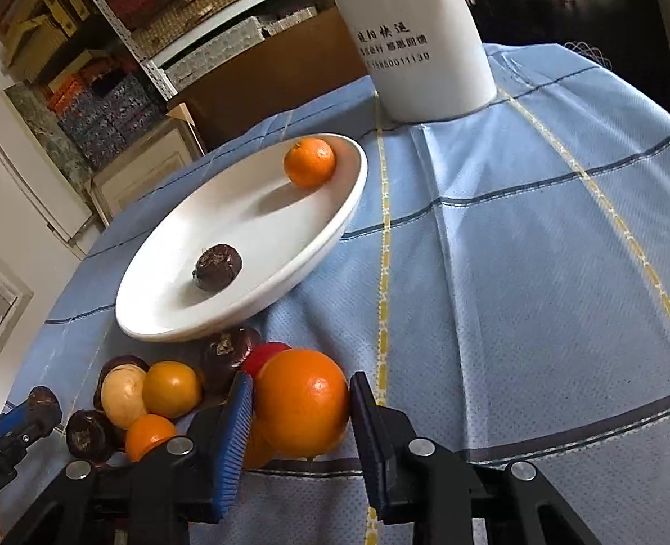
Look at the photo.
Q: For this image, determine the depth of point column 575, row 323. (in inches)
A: About 5.3 inches from the camera.
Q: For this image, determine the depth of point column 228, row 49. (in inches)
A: About 39.2 inches from the camera.
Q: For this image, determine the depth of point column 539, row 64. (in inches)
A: About 12.6 inches from the camera.
